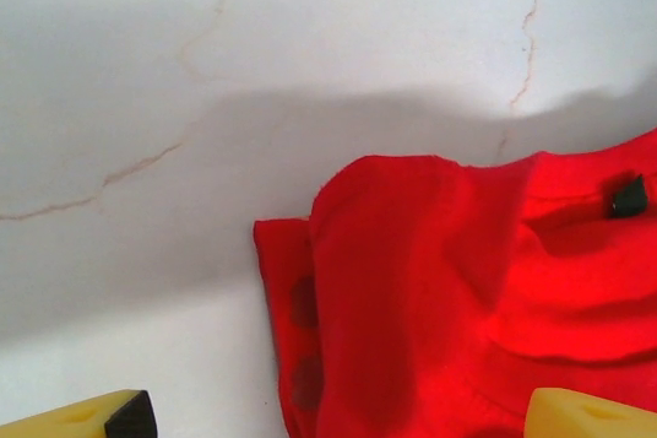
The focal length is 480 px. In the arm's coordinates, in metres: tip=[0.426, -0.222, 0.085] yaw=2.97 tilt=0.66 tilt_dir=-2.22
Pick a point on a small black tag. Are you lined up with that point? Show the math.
Small black tag: pixel (631, 201)
Where the gripper would land if it went straight down: (275, 371)
Offset right in the picture ≈ 0.120 m
Offset up in the picture ≈ 0.054 m
Picture right, in the arm's axes = (cos(yaw), sin(yaw)) = (cos(2.97), sin(2.97)) = (-0.985, 0.171)
Picture up, in the arm's axes = (-sin(yaw), cos(yaw)) = (-0.171, -0.985)
Move = offset right × picture right + offset up × picture up = 0.120 × (-0.985, 0.171) + 0.054 × (-0.171, -0.985) = (-0.127, -0.033) m
Target = tip + move = (0.426, -0.222) + (-0.127, -0.033) = (0.299, -0.255) m
Length of the move = √((-0.127)² + (-0.033)²) = 0.131 m
Lined up (within 0.02 m)? 0.131 ≥ 0.02, so no
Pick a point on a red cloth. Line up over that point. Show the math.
Red cloth: pixel (471, 287)
Where the gripper would land if it went straight down: (275, 371)
Offset right in the picture ≈ 0.043 m
Offset up in the picture ≈ 0.025 m
Picture right, in the arm's axes = (cos(yaw), sin(yaw)) = (cos(2.97), sin(2.97)) = (-0.985, 0.171)
Picture up, in the arm's axes = (-sin(yaw), cos(yaw)) = (-0.171, -0.985)
Move = offset right × picture right + offset up × picture up = 0.043 × (-0.985, 0.171) + 0.025 × (-0.171, -0.985) = (-0.047, -0.017) m
Target = tip + move = (0.426, -0.222) + (-0.047, -0.017) = (0.379, -0.239) m
Length of the move = √((-0.047)² + (-0.017)²) = 0.050 m
Lined up already (within 0.02 m)? 0.050 ≥ 0.02, so no
